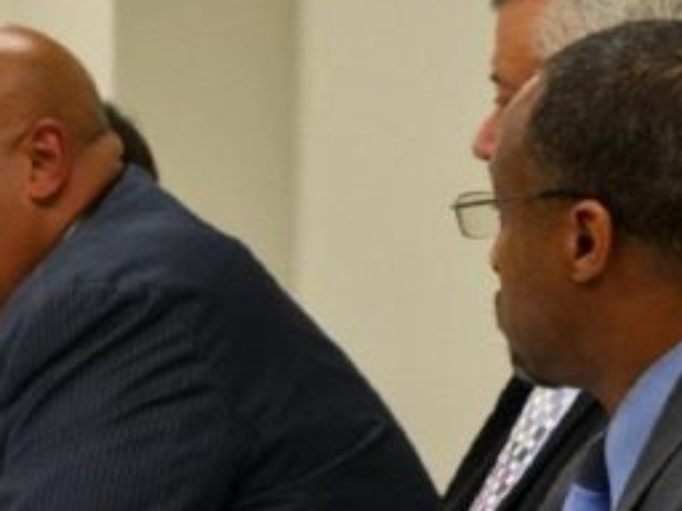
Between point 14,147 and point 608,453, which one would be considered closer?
point 608,453

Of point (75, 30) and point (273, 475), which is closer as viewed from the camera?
point (273, 475)

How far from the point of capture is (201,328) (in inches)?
211

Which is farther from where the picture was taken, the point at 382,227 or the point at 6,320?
the point at 382,227

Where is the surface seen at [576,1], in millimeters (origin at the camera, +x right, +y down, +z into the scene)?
(208, -224, 4909)

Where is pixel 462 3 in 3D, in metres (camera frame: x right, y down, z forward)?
(0.19, -0.39, 8.57)

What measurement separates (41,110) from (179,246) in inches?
15.4

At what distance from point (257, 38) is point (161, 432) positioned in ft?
14.8

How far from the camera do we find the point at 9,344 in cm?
543

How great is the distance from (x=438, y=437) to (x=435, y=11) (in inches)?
26.8

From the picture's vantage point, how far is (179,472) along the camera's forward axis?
5.16 metres

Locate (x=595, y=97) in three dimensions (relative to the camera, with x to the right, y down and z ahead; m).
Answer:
(0.16, -0.10, 3.55)

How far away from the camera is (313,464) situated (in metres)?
5.43

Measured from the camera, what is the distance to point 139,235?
18.3 ft

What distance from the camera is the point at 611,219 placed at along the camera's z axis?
356 centimetres

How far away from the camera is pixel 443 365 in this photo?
28.3ft

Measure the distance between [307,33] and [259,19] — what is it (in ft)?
0.47

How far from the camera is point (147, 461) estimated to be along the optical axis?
16.9 feet

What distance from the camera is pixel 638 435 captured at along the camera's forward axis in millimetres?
3651

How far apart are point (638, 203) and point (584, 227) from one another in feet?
0.18

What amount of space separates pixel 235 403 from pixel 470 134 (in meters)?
3.20

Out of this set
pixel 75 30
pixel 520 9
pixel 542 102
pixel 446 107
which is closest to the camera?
pixel 542 102

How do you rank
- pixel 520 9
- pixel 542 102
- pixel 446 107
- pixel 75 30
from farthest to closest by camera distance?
1. pixel 75 30
2. pixel 446 107
3. pixel 520 9
4. pixel 542 102
